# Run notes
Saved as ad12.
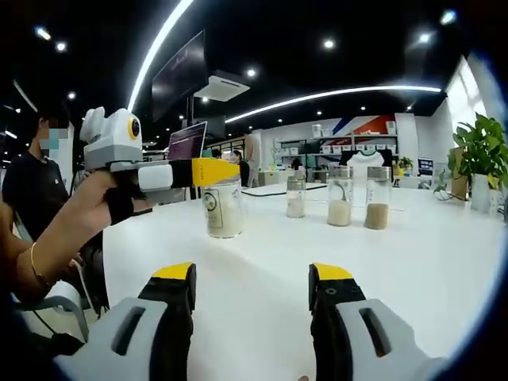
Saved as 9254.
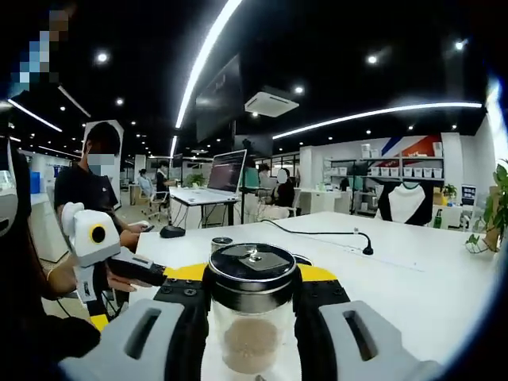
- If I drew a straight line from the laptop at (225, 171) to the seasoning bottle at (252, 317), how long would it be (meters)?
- approx. 0.90 meters
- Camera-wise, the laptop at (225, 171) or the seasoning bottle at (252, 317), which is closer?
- the seasoning bottle
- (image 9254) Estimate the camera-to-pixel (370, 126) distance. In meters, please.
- approx. 4.04 meters
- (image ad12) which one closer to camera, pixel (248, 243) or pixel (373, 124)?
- pixel (248, 243)
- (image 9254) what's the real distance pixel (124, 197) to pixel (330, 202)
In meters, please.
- approx. 6.47 meters
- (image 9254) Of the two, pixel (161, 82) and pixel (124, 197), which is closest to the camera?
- pixel (161, 82)
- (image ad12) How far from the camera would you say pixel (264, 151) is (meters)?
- approx. 5.78 meters
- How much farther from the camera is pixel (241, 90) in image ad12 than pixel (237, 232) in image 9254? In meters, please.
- 2.36 meters
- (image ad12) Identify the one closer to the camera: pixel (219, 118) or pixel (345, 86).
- pixel (219, 118)
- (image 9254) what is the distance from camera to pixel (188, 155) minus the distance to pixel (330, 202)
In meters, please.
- approx. 2.46 meters
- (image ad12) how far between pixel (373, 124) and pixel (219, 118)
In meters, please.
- approx. 4.55 meters
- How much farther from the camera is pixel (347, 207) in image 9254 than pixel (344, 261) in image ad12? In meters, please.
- 3.55 meters
